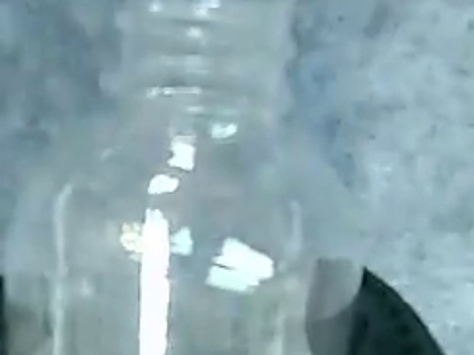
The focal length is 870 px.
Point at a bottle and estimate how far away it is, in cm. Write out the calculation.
Location: (183, 276)
Edges: (6, 280), (355, 289)
Apparent span = √((355 − 6)² + (289 − 280)²) = 349 px
Real span ≈ 4.6 cm
Distance from the camera = focal length × real span / apparent span = 870 × 4.6 / 349 = 11.5 cm
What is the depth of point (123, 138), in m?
0.110
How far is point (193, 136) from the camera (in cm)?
10.9
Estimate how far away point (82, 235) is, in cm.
11.2
